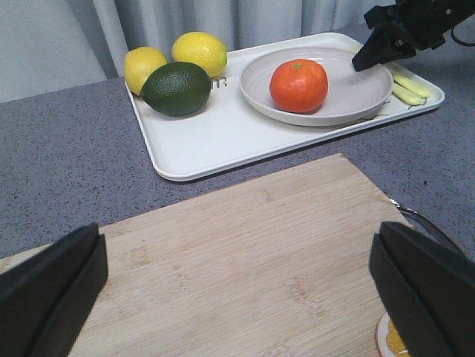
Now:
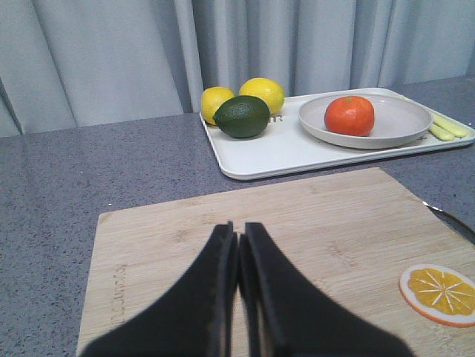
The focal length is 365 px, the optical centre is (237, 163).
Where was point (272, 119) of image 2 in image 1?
[215, 83]
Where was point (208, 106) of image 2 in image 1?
[133, 76]
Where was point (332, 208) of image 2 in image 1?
[292, 223]
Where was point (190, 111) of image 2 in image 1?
[114, 76]
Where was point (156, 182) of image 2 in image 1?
[73, 193]
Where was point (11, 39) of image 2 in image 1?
out of view
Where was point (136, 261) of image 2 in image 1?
hidden
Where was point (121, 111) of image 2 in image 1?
[23, 85]
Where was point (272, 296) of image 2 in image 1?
on the gripper
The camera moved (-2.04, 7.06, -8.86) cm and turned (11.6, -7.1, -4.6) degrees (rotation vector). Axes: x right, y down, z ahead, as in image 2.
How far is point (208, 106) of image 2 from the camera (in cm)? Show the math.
Same point in image 1: (133, 76)
Lens distortion: small
Without the rotation = (133, 76) rotated by (-11.6, 7.1, 4.6) degrees = (187, 147)
Disparity in y = 147 − 106 = 41 px
Pixels from centre = 147 − 163 = -16 px
Depth = (focal length × move down − pixels from centre × move ahead) / disparity = (365 × 7.06 − (-16) × (-8.86)) / 41 = (2576.9 − 141.76) / 41 = 2435.14 / 41 = 59.4 cm
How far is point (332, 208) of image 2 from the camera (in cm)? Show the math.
Same point in image 1: (292, 223)
Lens distortion: small
Without the rotation = (292, 223) rotated by (-11.6, 7.1, 4.6) degrees = (336, 312)
Disparity in y = 312 − 208 = 104 px
Pixels from centre = 312 − 163 = 149 px
Depth = (focal length × move down − pixels from centre × move ahead) / disparity = (365 × 7.06 − 149 × (-8.86)) / 104 = (2576.9 − (-1320.14)) / 104 = 3897.04 / 104 = 37.5 cm
